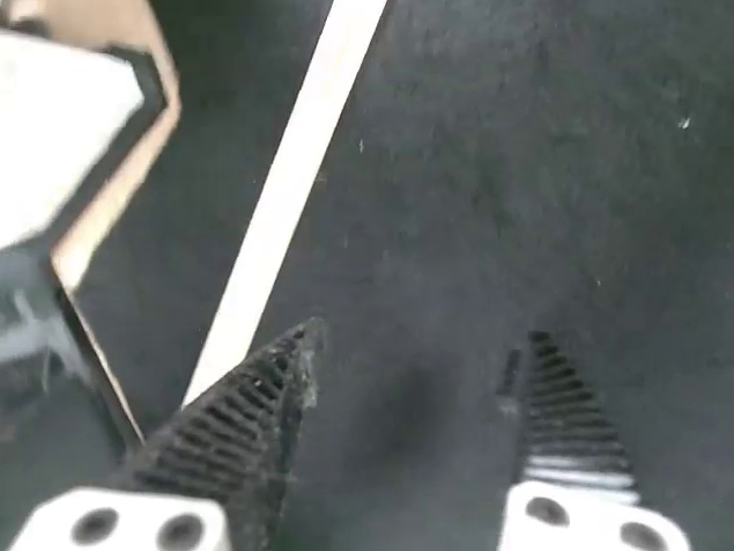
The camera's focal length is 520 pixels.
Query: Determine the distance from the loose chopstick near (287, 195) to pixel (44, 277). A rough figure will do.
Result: approx. 7 cm
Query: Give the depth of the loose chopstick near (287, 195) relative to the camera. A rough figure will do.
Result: approx. 15 cm
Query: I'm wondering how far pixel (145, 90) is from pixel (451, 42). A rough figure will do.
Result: approx. 8 cm
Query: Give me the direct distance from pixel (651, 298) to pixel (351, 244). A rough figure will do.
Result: approx. 9 cm
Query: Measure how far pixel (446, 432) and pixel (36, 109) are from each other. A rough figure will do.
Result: approx. 15 cm
